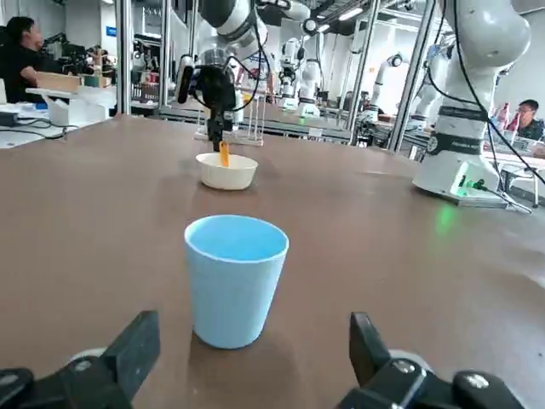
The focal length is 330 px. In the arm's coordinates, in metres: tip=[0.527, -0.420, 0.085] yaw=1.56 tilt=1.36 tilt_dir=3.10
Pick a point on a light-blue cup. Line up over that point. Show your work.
Light-blue cup: at (224, 298)
Spot straight below the gripper: below the image
Gap right in the image ≈ -0.023 m
Gap up in the image ≈ 0.062 m
Image right, in the arm's axes = (cos(yaw), sin(yaw)) = (cos(1.56), sin(1.56)) = (0.011, 1.000)
Image up, in the arm's axes = (-sin(yaw), cos(yaw)) = (-1.000, 0.011)
Move = gap right · image right + gap up · image up = -0.023 · (0.011, 1.000) + 0.062 · (-1.000, 0.011) = (-0.062, -0.022) m
Goal = tip + move = (0.527, -0.420) + (-0.062, -0.022) = (0.465, -0.442) m
Distance to move = √((-0.062)² + (-0.022)²) = 0.066 m
Lined up before moving (within 0.02 m)? 0.066 ≥ 0.02, so no
